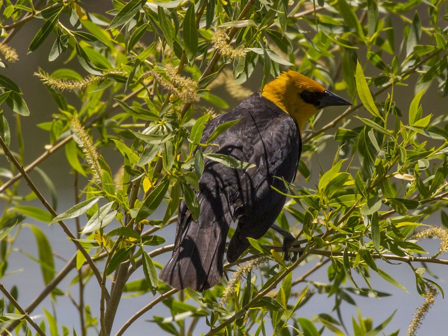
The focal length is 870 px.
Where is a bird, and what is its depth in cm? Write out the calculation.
Pixel: (248, 184)
Edge pixels: (180, 289), (305, 75)
Apparent size = √((305 - 180)² + (289 - 75)²) = 248 px
Physical size ≈ 19.0 cm
Depth = focal length · physical size / apparent size = 870 · 19.0 / 248 = 66.7 cm
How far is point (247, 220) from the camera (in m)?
0.66
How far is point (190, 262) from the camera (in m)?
0.60
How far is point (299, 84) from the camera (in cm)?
84.5
